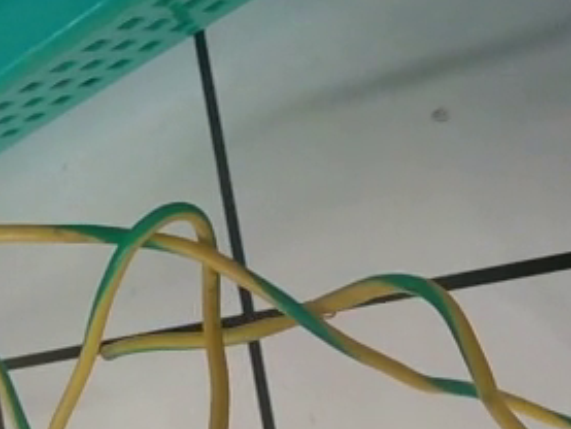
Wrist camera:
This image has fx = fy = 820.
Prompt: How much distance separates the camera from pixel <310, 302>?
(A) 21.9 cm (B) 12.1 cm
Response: A

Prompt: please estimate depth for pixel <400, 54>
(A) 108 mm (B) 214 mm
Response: B

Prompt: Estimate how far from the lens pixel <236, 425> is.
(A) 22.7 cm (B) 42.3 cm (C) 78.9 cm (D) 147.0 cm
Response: A

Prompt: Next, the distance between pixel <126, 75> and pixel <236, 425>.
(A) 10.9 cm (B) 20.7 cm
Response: A

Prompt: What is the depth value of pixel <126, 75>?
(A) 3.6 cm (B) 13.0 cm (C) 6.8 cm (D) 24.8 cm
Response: D

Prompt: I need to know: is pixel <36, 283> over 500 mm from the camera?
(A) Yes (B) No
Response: B

